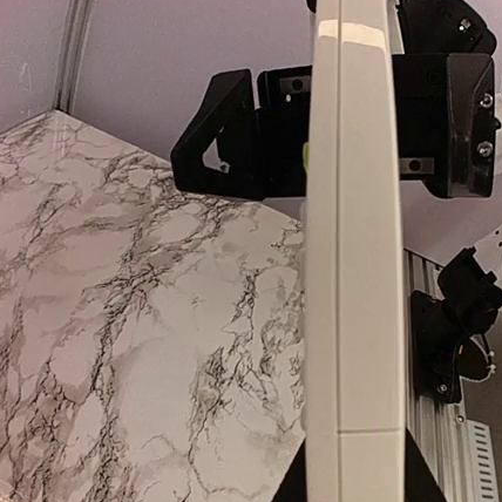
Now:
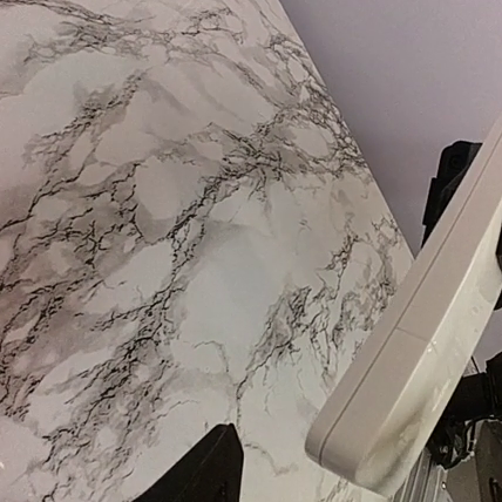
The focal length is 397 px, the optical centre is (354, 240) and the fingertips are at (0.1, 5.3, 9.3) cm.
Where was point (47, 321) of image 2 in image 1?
[48, 485]
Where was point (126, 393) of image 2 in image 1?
[111, 499]
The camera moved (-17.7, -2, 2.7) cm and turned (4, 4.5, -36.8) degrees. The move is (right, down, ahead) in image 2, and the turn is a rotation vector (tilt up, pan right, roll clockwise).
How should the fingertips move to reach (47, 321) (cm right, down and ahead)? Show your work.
In image 1: (48, 485)
Lens distortion: too large to triangulate
Depth by eye ~ 14.3 cm
Right of the camera ~ -14.2 cm
Down from the camera ~ 3.8 cm
Offset = (right, down, depth) - fingertips = (-14.2, 3.8, 14.3) - (0.1, 5.3, 9.3) = (-14.3, -1.5, 5.0) cm
Would closing now pinch that exact spot? no
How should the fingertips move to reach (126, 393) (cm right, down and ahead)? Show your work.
In image 1: (111, 499)
Lens distortion: too large to triangulate
Depth by eye ~ 16.6 cm
Right of the camera ~ -11.5 cm
Down from the camera ~ 7.7 cm
Offset = (right, down, depth) - fingertips = (-11.5, 7.7, 16.6) - (0.1, 5.3, 9.3) = (-11.6, 2.4, 7.3) cm
Would closing now pinch that exact spot? no
